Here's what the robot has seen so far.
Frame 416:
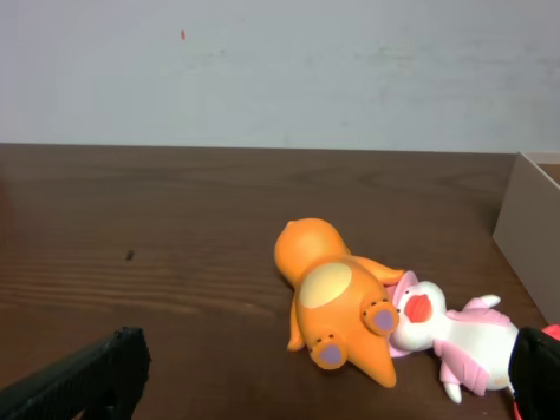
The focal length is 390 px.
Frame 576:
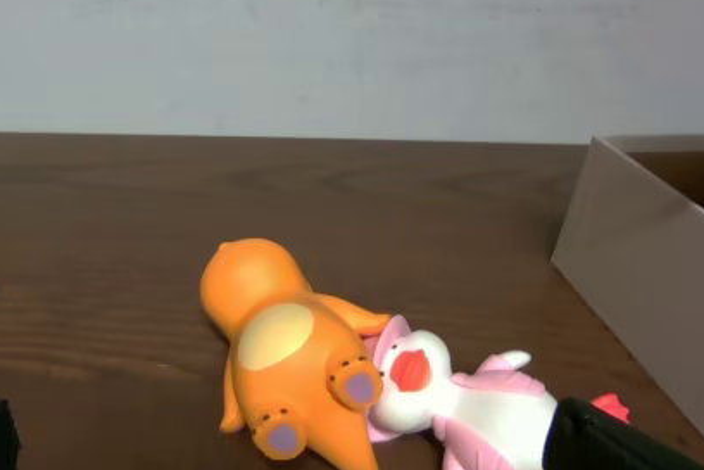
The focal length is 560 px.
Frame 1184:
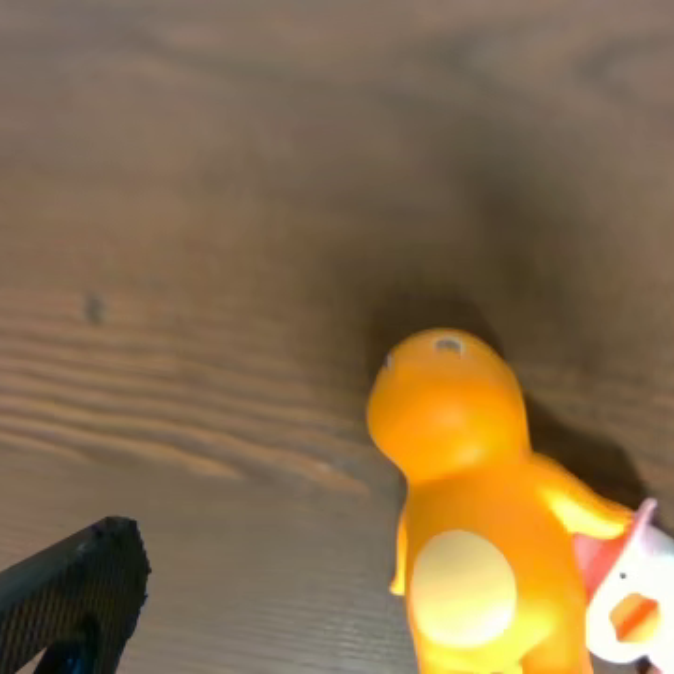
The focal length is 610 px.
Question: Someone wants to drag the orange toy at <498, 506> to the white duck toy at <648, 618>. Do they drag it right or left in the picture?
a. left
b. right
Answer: b

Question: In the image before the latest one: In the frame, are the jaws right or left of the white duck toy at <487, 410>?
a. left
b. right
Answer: a

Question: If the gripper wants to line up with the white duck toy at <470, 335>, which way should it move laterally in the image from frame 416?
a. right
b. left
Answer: a

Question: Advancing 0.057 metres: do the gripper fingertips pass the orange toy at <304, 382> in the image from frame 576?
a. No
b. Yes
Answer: a

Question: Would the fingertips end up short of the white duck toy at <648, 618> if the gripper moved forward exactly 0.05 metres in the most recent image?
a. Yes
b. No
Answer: a

